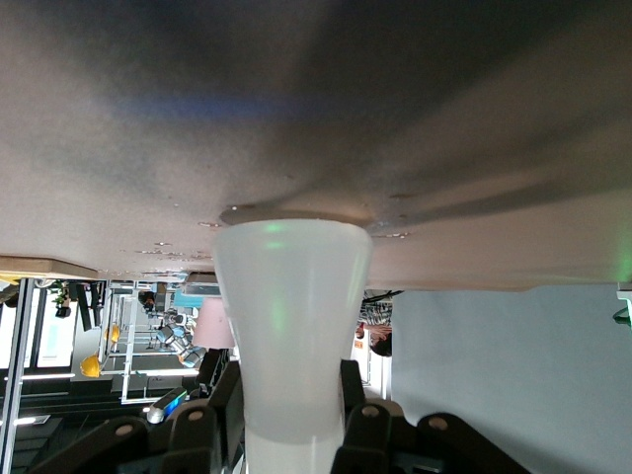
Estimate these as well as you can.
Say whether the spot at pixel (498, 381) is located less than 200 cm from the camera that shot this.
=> Yes.
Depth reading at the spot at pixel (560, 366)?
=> About 131.5 cm.
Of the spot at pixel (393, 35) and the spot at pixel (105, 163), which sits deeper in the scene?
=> The spot at pixel (105, 163).
